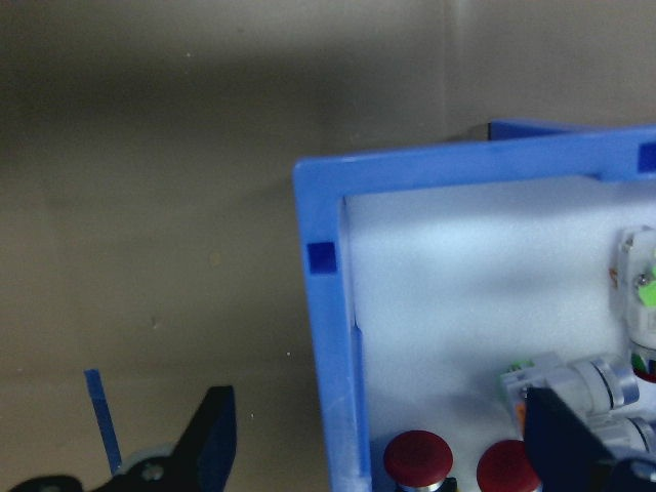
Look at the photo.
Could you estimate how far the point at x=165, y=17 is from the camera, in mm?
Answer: 248 millimeters.
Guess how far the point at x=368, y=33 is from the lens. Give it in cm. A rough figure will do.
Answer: 25 centimeters.
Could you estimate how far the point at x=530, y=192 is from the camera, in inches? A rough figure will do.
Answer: 10 inches.
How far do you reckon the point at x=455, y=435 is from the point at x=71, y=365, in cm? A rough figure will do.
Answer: 24 centimeters.
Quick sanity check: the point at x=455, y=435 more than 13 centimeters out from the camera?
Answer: Yes.
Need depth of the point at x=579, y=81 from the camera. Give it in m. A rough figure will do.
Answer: 0.25 meters.
